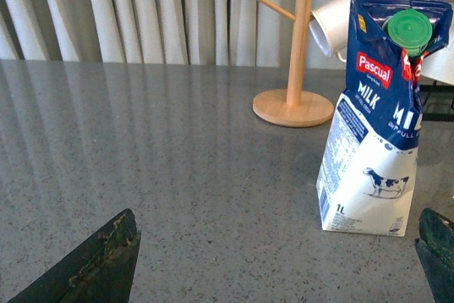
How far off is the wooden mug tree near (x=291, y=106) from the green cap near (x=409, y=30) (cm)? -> 29.8 centimeters
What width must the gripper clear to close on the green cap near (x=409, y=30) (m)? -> 0.030 meters
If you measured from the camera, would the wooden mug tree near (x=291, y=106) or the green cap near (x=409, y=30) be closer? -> the green cap
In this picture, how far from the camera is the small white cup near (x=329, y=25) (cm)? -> 44.8 centimeters
